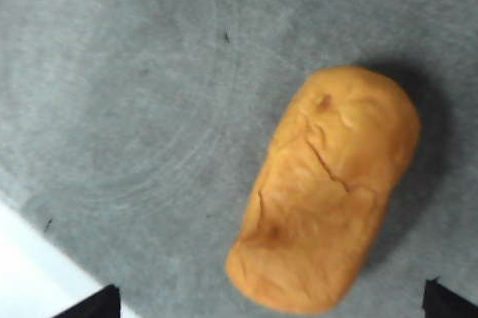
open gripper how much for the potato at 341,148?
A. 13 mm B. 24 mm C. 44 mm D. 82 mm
C.
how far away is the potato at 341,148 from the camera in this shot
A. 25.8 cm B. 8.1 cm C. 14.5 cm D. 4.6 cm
C.
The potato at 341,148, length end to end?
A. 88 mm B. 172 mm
A.
